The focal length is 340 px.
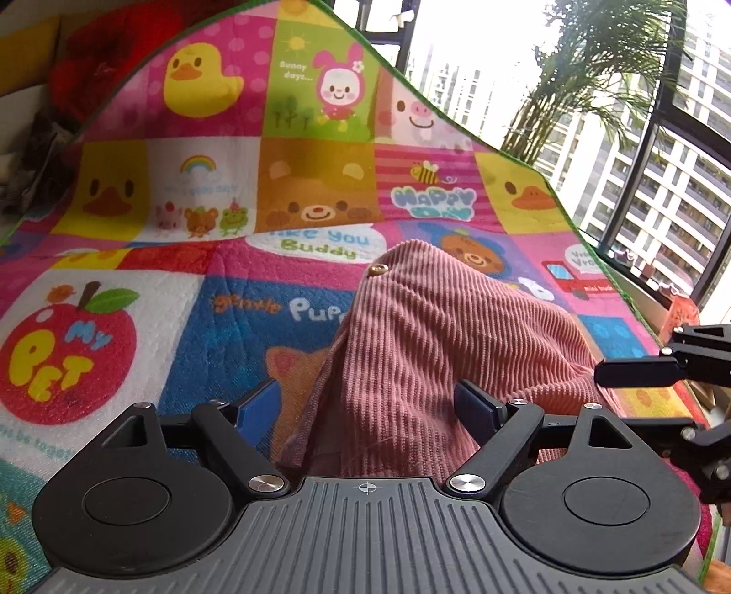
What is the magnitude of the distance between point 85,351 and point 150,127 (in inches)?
15.35

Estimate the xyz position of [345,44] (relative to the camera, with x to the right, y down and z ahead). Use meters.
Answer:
(-0.034, -0.415, 0.435)

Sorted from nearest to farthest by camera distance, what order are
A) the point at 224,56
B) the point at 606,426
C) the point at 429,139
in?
the point at 606,426, the point at 224,56, the point at 429,139

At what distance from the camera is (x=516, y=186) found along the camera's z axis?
0.570m

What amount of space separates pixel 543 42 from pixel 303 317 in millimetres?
2143

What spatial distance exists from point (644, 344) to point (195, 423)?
0.455 metres

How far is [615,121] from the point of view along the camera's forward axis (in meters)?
1.266

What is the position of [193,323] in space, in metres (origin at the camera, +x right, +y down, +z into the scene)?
(-0.125, 0.015, 0.225)

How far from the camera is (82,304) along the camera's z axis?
20.5 cm

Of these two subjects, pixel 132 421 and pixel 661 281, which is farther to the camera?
pixel 661 281

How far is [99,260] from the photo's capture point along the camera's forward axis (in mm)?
258

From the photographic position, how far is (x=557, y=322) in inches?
7.52

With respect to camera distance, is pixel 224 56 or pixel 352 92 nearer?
pixel 224 56

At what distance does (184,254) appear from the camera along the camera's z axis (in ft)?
0.933

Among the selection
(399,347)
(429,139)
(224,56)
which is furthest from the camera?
(429,139)

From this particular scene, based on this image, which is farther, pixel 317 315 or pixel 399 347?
pixel 317 315

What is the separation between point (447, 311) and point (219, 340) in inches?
5.98

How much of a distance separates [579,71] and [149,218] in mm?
1957

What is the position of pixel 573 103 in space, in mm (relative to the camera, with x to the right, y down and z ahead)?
(1092, -1056, 1339)

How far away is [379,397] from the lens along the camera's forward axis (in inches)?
5.32

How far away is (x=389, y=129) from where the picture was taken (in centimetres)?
54.3

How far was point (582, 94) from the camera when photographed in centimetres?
129.1

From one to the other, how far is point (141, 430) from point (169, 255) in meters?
0.245
